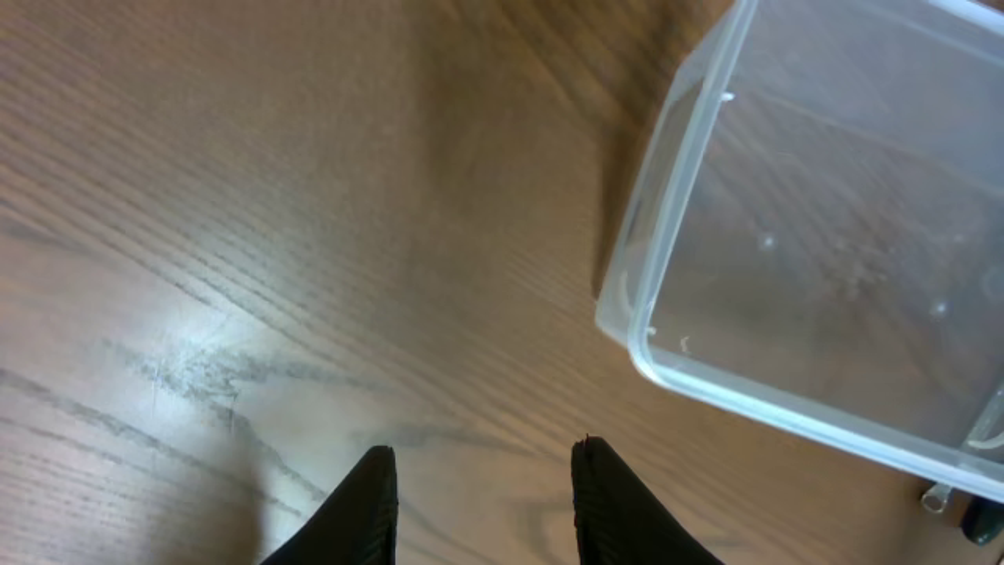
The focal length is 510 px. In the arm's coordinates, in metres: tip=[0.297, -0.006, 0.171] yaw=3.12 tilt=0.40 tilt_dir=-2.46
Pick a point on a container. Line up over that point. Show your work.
Container: pixel (803, 292)
Spot straight below the gripper: (395, 279)
Offset right in the image ~ 0.274 m
Offset up in the image ~ -0.020 m
Image right, in the arm's axes = (cos(yaw), sin(yaw)) = (cos(3.12), sin(3.12)) = (-1.000, 0.022)
Image up, in the arm's axes = (-sin(yaw), cos(yaw)) = (-0.022, -1.000)
Move = offset right * image right + offset up * image up = 0.274 * (-1.000, 0.022) + (-0.020) * (-0.022, -1.000) = (-0.274, 0.026) m
New position = tip + move = (0.297, -0.006) + (-0.274, 0.026) = (0.023, 0.020) m
Distance to move = sqrt((-0.274)**2 + 0.026**2) = 0.275 m
Already lined up (within 0.02 m)? 0.275 >= 0.02, so no
